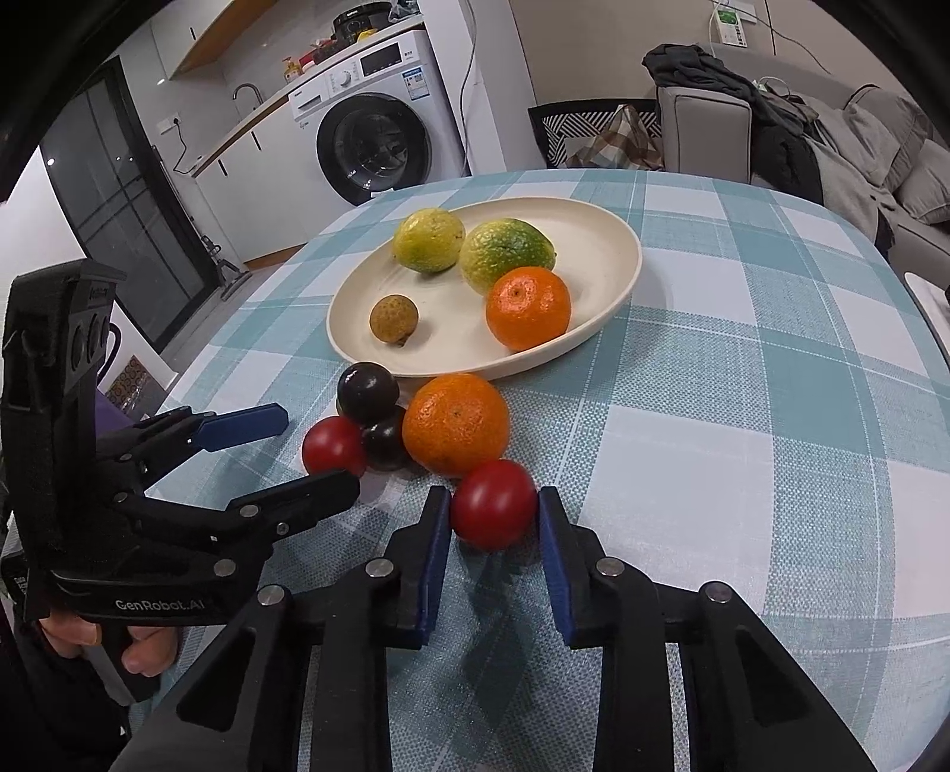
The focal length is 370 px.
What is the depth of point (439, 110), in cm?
82.6
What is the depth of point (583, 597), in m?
0.07
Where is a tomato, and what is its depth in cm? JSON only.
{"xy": [493, 503], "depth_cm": 11.0}
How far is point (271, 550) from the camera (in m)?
0.10
